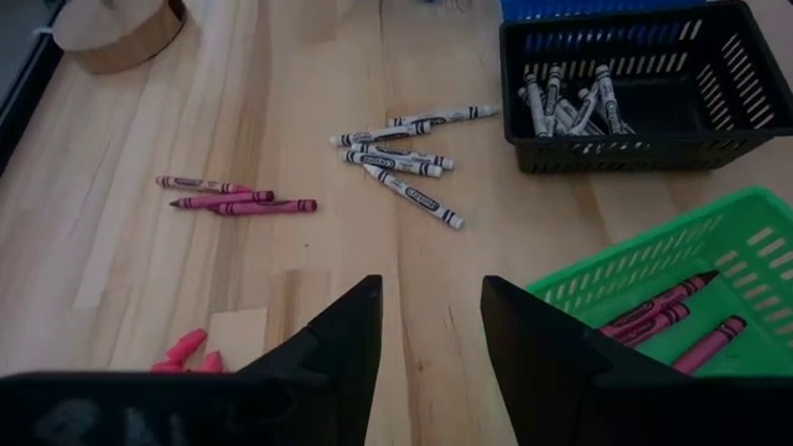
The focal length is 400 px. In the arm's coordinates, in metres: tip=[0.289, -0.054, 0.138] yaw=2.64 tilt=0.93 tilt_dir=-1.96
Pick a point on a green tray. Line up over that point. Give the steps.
Green tray: pixel (727, 237)
Going straight down, the gripper lands at: (458, 393)
Offset right in the image ≈ 0.153 m
Offset up in the image ≈ 0.068 m
Image right, in the arm's axes = (cos(yaw), sin(yaw)) = (cos(2.64), sin(2.64)) = (-0.877, 0.481)
Image up, in the arm's axes = (-sin(yaw), cos(yaw)) = (-0.481, -0.877)
Move = offset right * image right + offset up * image up = 0.153 * (-0.877, 0.481) + 0.068 * (-0.481, -0.877) = (-0.167, 0.014) m
Goal = tip + move = (0.289, -0.054) + (-0.167, 0.014) = (0.122, -0.040) m
Length of the move = sqrt((-0.167)^2 + 0.014^2) = 0.168 m
Already lined up (within 0.02 m)? 0.168 >= 0.02, so no
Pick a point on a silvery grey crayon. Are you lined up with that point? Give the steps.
Silvery grey crayon: pixel (387, 179)
Going straight down, the gripper lands at: (458, 393)
Offset right in the image ≈ -0.040 m
Offset up in the image ≈ 0.148 m
Image right, in the arm's axes = (cos(yaw), sin(yaw)) = (cos(2.64), sin(2.64)) = (-0.877, 0.481)
Image up, in the arm's axes = (-sin(yaw), cos(yaw)) = (-0.481, -0.877)
Move = offset right * image right + offset up * image up = -0.040 * (-0.877, 0.481) + 0.148 * (-0.481, -0.877) = (-0.036, -0.149) m
Goal = tip + move = (0.289, -0.054) + (-0.036, -0.149) = (0.253, -0.203) m
Length of the move = sqrt((-0.036)^2 + (-0.149)^2) = 0.153 m
Lined up (within 0.02 m)? 0.153 >= 0.02, so no
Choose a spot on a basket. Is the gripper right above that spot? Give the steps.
Basket: pixel (700, 86)
Going straight down, the gripper lands at: (458, 393)
Offset right in the image ≈ 0.190 m
Offset up in the image ≈ 0.194 m
Image right, in the arm's axes = (cos(yaw), sin(yaw)) = (cos(2.64), sin(2.64)) = (-0.877, 0.481)
Image up, in the arm's axes = (-sin(yaw), cos(yaw)) = (-0.481, -0.877)
Move = offset right * image right + offset up * image up = 0.190 * (-0.877, 0.481) + 0.194 * (-0.481, -0.877) = (-0.260, -0.079) m
Goal = tip + move = (0.289, -0.054) + (-0.260, -0.079) = (0.029, -0.133) m
Length of the move = sqrt((-0.260)^2 + (-0.079)^2) = 0.272 m
Lined up (within 0.02 m)? 0.272 >= 0.02, so no
